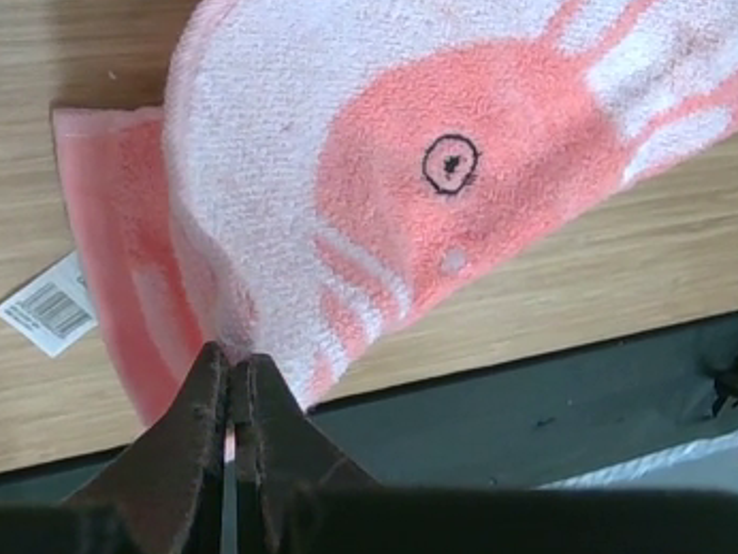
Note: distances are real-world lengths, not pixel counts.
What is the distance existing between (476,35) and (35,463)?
213mm

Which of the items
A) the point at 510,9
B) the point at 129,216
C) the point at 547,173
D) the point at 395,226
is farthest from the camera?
the point at 547,173

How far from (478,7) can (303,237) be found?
0.282 feet

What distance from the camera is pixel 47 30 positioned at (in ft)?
0.640

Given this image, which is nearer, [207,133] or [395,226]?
[207,133]

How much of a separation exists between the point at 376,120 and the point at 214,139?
0.172 ft

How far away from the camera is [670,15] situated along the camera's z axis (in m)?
0.285

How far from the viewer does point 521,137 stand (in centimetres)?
28.7

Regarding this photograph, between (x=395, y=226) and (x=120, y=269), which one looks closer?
(x=120, y=269)

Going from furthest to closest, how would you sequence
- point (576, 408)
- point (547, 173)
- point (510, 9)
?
point (576, 408)
point (547, 173)
point (510, 9)

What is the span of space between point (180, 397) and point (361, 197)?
0.528 ft

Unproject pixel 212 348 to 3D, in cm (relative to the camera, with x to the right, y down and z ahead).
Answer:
(-2.7, 1.2, 14.3)

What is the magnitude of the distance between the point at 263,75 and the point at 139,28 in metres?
0.039

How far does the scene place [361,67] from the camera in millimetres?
245

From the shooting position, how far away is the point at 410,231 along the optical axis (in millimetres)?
282

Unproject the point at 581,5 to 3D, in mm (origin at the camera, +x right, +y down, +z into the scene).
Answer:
(65, -84, 267)

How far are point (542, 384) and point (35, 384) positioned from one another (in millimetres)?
239

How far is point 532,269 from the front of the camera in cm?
34.9

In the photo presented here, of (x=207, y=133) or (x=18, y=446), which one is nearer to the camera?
(x=207, y=133)

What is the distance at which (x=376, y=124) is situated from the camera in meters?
0.259

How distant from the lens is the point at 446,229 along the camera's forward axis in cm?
29.0

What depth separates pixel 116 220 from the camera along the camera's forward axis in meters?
0.232

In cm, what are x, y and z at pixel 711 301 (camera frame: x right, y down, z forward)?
(16.5, 1.2, 43.2)
